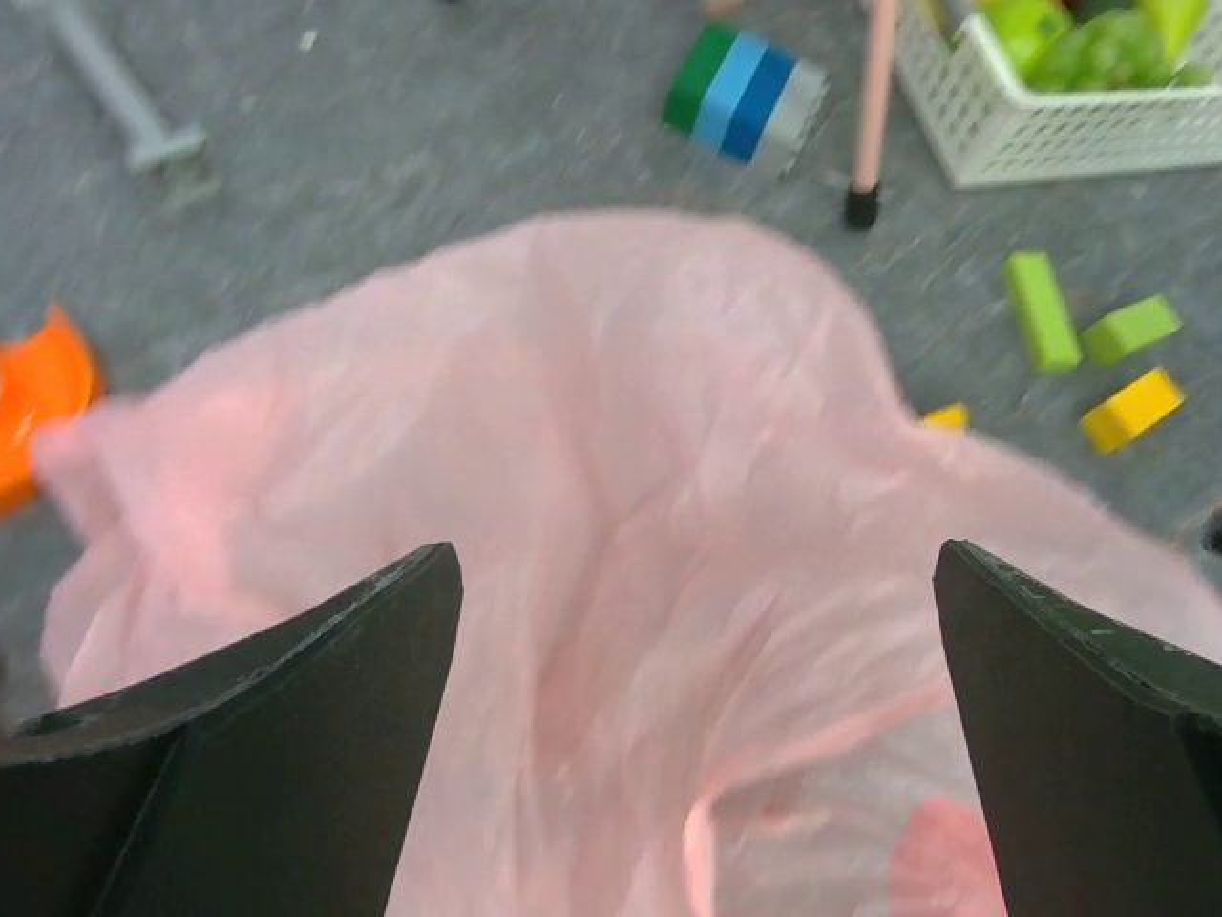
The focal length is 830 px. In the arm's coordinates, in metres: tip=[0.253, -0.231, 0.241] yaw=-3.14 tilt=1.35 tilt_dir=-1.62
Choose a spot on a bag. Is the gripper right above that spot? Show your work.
Bag: at (652, 459)
Spot straight below the gripper: (603, 696)
Error right in the picture ≈ 0.013 m
Error up in the picture ≈ 0.085 m
Picture right, in the arm's axes = (cos(yaw), sin(yaw)) = (cos(-3.14), sin(-3.14)) = (-1.000, -0.002)
Picture up, in the arm's axes = (-sin(yaw), cos(yaw)) = (0.002, -1.000)
Move = error right × picture right + error up × picture up = 0.013 × (-1.000, -0.002) + 0.085 × (0.002, -1.000) = (-0.013, -0.085) m
Goal = tip + move = (0.253, -0.231) + (-0.013, -0.085) = (0.240, -0.316) m
Length of the move = √((-0.013)² + (-0.085)²) = 0.086 m
Lined up (within 0.02 m)? 0.086 ≥ 0.02, so no
